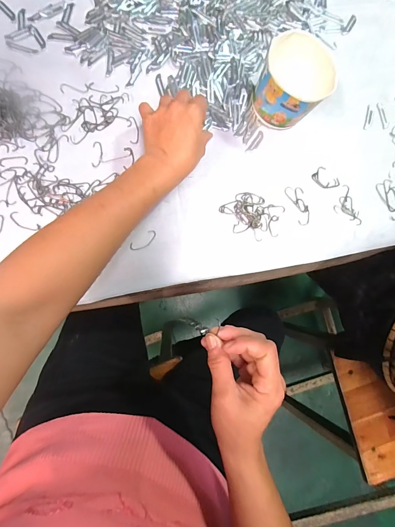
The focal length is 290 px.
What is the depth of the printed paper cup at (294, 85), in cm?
38.7
